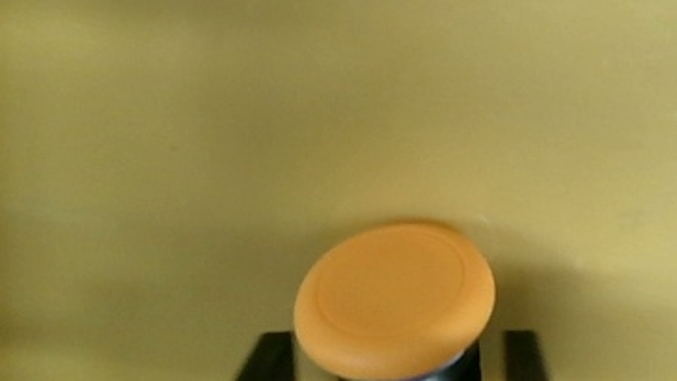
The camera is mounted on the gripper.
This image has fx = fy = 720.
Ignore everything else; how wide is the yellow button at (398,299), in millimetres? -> around 37 millimetres
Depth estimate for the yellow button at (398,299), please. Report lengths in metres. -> around 0.134 metres
